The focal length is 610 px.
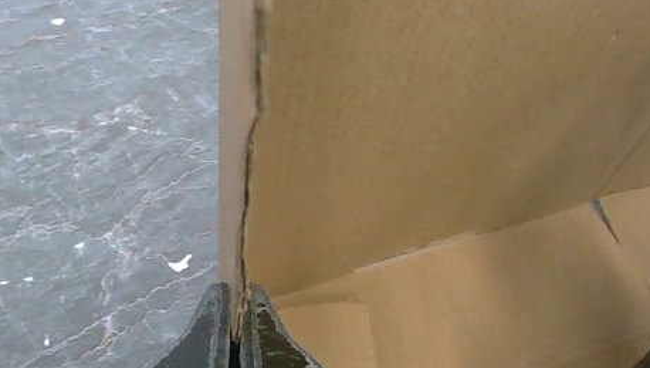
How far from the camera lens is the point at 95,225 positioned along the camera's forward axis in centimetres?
27.0

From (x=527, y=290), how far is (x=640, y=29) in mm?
123

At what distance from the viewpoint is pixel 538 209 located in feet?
1.010

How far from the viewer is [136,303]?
0.245 m

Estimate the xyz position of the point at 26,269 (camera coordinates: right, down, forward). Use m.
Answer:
(-0.129, 0.037, 0.249)

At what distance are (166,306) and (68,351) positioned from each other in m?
0.043

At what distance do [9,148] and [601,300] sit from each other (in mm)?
291

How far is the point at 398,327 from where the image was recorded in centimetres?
26.1

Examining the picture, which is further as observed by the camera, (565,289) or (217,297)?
(565,289)

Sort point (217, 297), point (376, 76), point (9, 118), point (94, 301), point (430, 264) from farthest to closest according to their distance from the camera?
point (9, 118) > point (430, 264) > point (94, 301) > point (376, 76) > point (217, 297)

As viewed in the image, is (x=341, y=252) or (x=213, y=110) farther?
(x=213, y=110)

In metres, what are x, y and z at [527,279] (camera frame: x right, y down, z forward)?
(0.091, 0.044, 0.291)

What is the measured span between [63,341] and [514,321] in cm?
19.2

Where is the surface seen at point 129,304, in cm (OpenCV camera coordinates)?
(-8.1, 5.0, 24.5)

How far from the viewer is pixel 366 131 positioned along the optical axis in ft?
0.644

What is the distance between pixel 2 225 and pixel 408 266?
185 mm

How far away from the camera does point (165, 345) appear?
0.770 feet

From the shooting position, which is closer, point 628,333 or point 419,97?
point 419,97

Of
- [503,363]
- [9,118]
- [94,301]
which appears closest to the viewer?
[94,301]

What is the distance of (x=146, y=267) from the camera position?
258 millimetres

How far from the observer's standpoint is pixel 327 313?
25.6 cm

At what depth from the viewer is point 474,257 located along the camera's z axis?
0.960 feet

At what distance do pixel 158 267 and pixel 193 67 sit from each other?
14.2 centimetres
